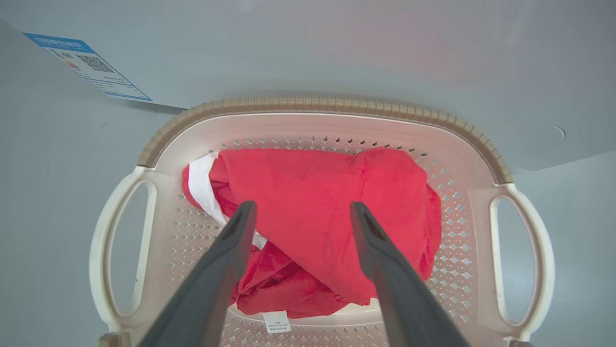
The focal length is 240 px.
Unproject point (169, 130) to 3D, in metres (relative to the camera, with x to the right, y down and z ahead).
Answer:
(-0.097, -0.039, 0.164)

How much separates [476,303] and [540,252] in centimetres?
6.9

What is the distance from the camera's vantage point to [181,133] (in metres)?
0.171

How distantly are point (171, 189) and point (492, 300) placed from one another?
0.858 feet

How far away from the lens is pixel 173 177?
18.4 cm

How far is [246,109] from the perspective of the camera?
0.174 meters

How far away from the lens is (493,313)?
17.2 cm

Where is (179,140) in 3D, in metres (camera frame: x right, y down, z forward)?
(-0.094, -0.035, 0.173)

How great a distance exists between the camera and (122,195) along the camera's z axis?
0.145m

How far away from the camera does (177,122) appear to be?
0.165 m

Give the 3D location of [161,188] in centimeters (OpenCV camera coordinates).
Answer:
(-11.0, 0.1, 17.6)

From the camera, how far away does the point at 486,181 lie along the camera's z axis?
0.182 meters

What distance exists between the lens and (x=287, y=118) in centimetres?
18.2

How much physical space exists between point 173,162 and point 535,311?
26.9 centimetres

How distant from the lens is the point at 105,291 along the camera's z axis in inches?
5.15
